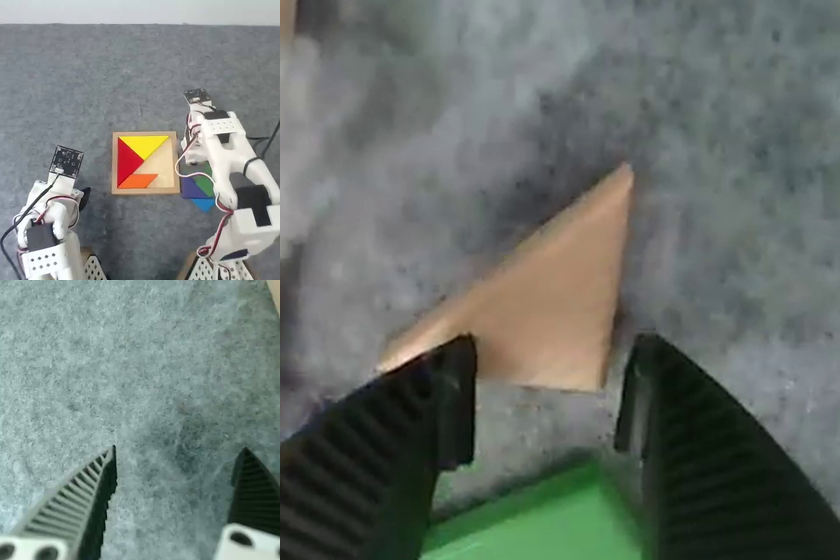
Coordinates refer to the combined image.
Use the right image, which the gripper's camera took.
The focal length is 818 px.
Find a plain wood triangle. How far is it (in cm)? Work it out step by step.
Position in the image: (557, 293)
Edges: (500, 263), (598, 391)
Apparent size = sqrt((598 - 500)**2 + (391 - 263)**2) = 161 px
True size ~ 2.4 cm
Distance = focal length * true size / apparent size = 818 * 2.4 / 161 = 12.2 cm
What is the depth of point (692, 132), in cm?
11.1
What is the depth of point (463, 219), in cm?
11.7
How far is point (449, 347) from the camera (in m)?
0.11
